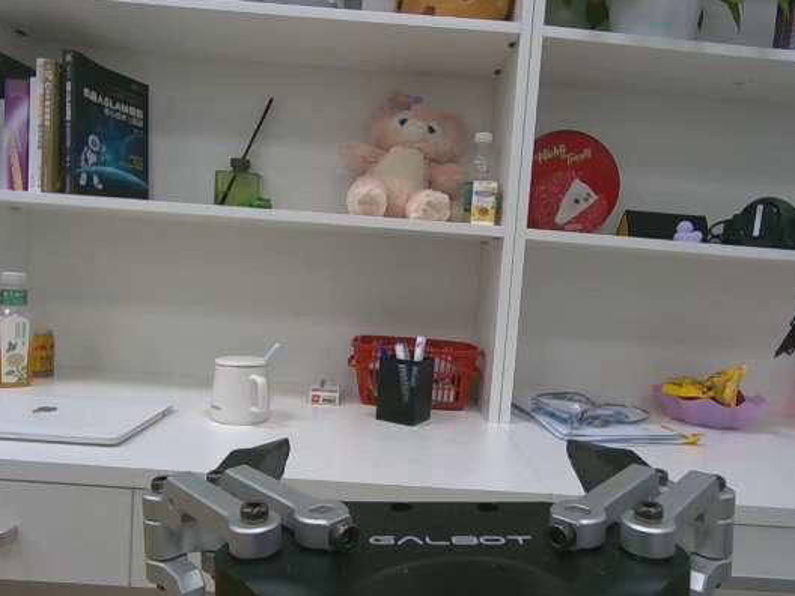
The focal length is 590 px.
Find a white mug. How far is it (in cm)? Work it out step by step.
Position in the image: (238, 398)
Opposite edges: (239, 355), (239, 425)
Span in pixels = 425 - 355 = 70 px
True span ~ 10.7 cm
Distance from the camera = focal length * true span / span in pixels = 590 * 10.7 / 70 = 90.2 cm
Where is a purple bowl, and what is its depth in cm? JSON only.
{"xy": [703, 413], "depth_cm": 110.7}
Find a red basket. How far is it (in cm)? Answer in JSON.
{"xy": [456, 357], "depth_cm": 110.0}
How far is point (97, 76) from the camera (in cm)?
109.0
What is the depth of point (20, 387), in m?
1.045
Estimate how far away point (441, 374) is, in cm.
110.4
